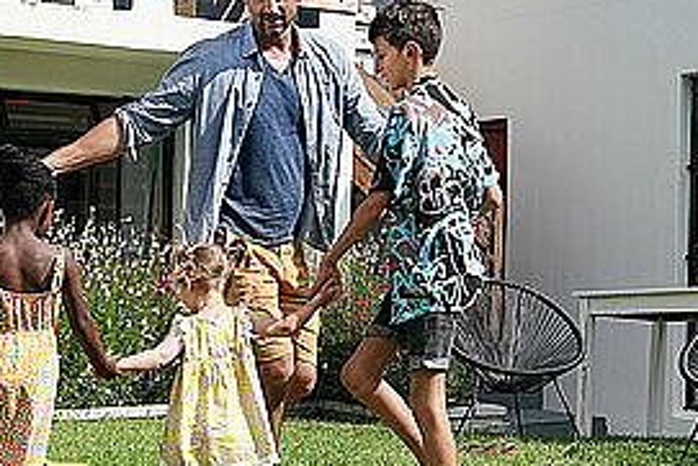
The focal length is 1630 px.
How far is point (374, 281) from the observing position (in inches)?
457

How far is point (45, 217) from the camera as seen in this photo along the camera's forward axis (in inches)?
203

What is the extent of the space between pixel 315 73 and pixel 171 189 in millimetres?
7463

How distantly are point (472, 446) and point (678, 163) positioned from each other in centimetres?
372

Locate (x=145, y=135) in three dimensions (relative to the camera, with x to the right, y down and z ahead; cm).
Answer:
(-75, -36, 605)

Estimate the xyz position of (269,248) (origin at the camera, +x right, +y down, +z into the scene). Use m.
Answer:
(-0.29, 0.06, 6.01)

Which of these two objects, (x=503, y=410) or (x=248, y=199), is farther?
(x=503, y=410)

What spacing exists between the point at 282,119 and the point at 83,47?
6.52 meters

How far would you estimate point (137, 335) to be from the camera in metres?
10.9

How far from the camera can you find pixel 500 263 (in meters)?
13.0

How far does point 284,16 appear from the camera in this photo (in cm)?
606

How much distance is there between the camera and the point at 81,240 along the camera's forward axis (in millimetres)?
11592

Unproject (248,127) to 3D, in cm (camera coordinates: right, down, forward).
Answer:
(-37, -39, 603)

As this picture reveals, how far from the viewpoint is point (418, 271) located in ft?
18.9

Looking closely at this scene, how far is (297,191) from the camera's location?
20.0 feet

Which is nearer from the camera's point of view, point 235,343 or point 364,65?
point 235,343

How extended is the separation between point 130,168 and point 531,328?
424 cm

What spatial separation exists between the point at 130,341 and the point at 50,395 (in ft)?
19.0

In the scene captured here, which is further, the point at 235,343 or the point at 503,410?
the point at 503,410

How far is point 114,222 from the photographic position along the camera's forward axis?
13.3 m

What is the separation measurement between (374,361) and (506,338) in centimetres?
507
